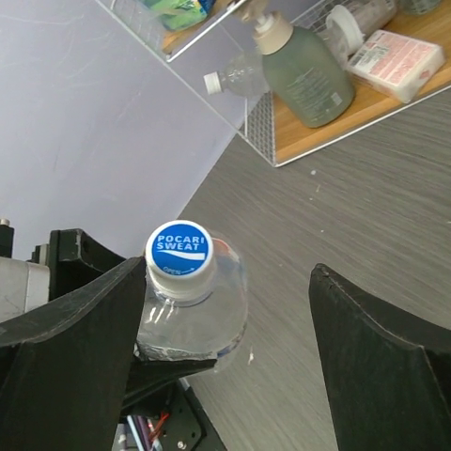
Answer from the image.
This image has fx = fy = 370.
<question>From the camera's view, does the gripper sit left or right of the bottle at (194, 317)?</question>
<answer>right</answer>
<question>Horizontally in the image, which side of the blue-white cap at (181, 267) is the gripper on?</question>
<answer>right</answer>
